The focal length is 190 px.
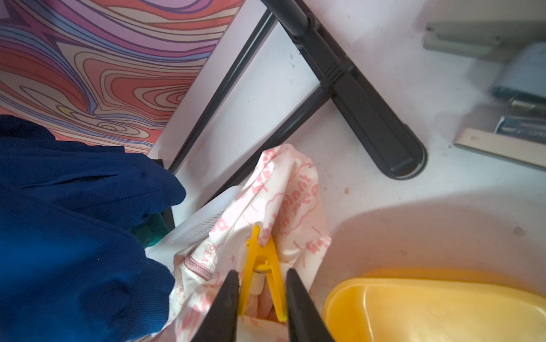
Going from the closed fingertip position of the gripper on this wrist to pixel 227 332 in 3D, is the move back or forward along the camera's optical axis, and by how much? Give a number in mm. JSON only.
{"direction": "back", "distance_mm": 31}

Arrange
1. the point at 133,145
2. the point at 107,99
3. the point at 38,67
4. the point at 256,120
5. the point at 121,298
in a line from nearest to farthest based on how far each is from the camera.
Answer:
the point at 121,298, the point at 256,120, the point at 38,67, the point at 107,99, the point at 133,145

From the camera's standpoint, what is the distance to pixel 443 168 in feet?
0.57

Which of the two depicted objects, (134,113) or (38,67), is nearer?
(38,67)

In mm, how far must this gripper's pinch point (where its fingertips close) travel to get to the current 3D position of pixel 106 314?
160

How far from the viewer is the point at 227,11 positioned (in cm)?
41.3

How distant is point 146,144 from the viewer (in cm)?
74.1

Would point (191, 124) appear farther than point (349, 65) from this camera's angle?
Yes

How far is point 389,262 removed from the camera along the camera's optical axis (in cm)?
19.9

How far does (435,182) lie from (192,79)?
0.57m

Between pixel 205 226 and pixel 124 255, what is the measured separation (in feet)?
0.35

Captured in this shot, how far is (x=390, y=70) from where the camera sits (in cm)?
20.3

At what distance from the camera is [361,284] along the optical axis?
0.16 m

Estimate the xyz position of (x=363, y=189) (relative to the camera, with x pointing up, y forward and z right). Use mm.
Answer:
(-19, 218, 114)

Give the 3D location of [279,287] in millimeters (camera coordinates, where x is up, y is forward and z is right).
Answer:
(-49, 87, 7)

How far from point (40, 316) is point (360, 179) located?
0.989ft

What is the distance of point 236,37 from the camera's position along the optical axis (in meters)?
0.39

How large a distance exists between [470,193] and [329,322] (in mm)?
161

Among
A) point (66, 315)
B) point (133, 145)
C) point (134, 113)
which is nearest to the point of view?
point (66, 315)

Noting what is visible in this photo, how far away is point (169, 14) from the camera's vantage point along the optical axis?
393 mm

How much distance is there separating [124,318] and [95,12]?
0.48 meters

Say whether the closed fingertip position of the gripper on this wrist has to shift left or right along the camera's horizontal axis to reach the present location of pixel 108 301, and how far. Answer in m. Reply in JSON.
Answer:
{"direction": "left", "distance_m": 0.135}

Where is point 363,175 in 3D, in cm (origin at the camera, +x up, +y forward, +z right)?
(-0.5, 21.8, 11.4)

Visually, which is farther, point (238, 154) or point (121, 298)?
point (238, 154)

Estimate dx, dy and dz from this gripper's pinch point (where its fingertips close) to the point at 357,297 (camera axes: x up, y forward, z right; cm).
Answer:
(-7.7, 11.0, 10.1)

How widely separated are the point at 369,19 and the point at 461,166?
0.568 feet

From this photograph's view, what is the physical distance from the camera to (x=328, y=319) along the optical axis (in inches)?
6.86
